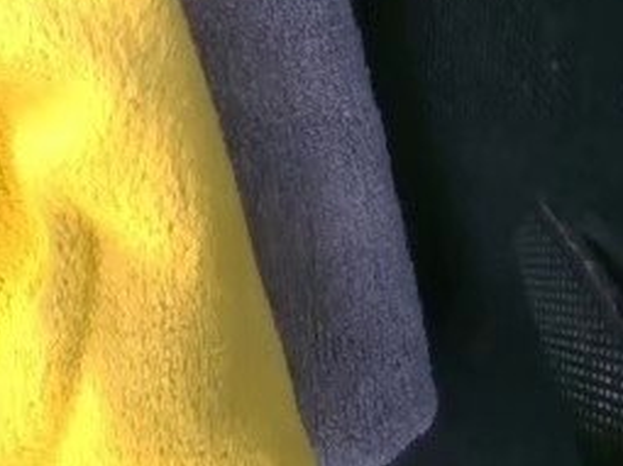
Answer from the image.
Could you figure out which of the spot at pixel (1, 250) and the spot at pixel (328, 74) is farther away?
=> That would be the spot at pixel (328, 74).
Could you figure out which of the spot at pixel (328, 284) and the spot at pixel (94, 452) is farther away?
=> That would be the spot at pixel (328, 284).
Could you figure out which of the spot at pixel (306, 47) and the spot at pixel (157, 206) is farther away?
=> That would be the spot at pixel (306, 47).
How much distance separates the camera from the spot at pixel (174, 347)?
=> About 13.5 cm from the camera.
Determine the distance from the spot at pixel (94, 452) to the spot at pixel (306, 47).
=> Somewhere around 8.7 cm.
